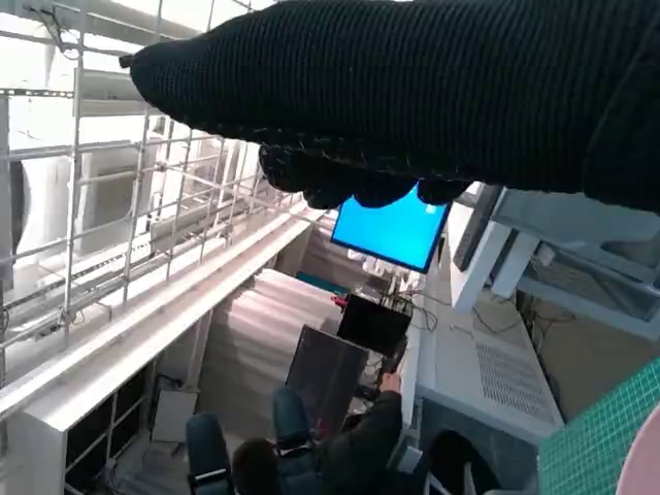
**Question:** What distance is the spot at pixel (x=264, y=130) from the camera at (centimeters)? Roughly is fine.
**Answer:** 7 cm.

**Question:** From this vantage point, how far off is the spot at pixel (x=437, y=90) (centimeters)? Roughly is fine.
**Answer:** 6 cm.

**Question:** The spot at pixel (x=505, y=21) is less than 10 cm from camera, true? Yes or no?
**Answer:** Yes.

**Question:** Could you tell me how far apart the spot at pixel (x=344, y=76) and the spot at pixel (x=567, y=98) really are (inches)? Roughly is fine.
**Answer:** 1 in.

